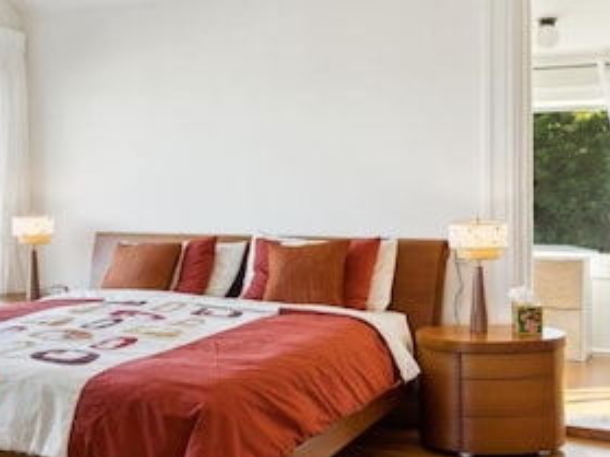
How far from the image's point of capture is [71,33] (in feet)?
18.8

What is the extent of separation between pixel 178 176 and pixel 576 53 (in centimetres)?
350

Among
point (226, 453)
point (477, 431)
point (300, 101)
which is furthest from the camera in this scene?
point (300, 101)

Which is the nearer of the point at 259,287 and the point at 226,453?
the point at 226,453

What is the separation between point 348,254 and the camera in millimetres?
4664

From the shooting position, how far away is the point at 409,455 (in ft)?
13.5

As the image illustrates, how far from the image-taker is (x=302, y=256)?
456 cm

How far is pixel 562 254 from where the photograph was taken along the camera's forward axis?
6.46 m

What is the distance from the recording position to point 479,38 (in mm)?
4651

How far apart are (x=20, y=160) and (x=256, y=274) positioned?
2.11m

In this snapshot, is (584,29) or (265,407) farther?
(584,29)

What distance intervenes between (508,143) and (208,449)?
106 inches

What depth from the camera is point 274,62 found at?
515 cm

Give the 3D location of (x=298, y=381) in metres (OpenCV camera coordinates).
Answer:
(-0.03, 0.57, 3.17)

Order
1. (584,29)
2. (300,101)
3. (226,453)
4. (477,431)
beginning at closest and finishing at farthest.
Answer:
(226,453), (477,431), (300,101), (584,29)

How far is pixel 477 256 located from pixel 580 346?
2450 millimetres

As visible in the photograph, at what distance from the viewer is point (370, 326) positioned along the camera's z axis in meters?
4.10

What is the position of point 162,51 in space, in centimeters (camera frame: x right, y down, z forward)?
(-95, -118, 549)

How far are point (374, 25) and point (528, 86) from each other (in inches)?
36.3

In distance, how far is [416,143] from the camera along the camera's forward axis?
4.81 meters

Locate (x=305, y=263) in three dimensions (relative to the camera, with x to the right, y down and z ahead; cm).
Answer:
(-1, 19, 453)

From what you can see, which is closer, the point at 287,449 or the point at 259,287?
the point at 287,449

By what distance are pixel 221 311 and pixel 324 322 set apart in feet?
1.92
